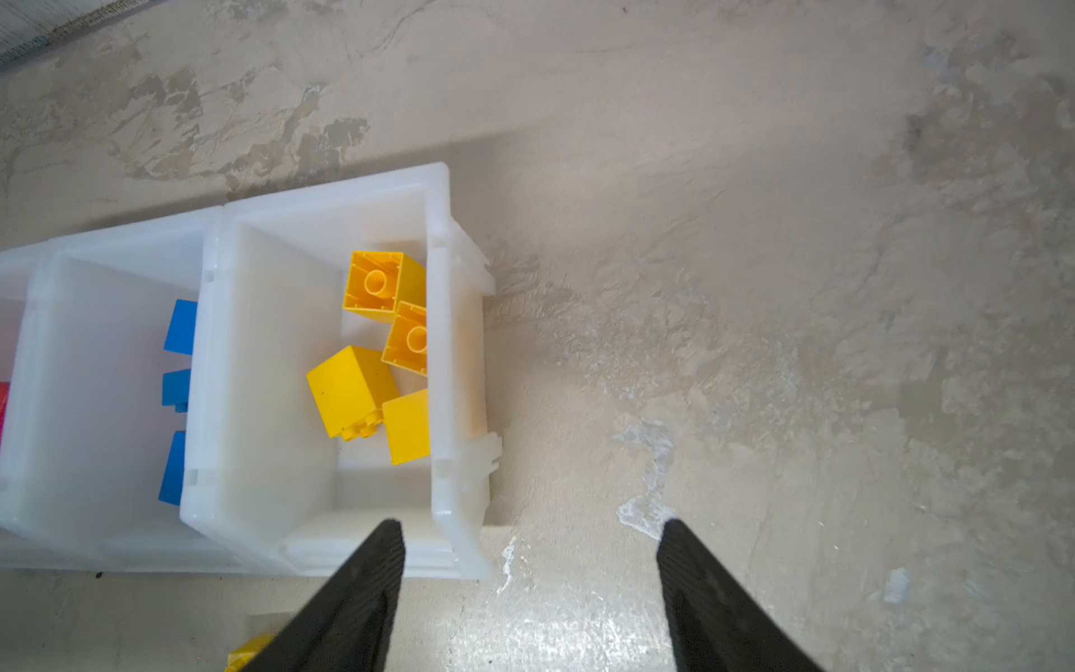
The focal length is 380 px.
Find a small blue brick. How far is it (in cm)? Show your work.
Pixel: (181, 330)
Edges: (177, 352), (185, 300)
Apparent size = √((185 − 177)² + (352 − 300)²) = 53 px
Physical size ≈ 3.2 cm
Distance from the camera = focal length × physical size / apparent size = 380 × 3.2 / 53 = 22.9 cm
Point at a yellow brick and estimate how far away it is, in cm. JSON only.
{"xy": [409, 409], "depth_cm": 20.3}
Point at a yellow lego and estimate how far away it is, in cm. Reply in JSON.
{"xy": [353, 383], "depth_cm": 21.1}
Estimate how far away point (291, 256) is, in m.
0.217
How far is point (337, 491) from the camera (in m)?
0.237
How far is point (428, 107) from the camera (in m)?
0.273
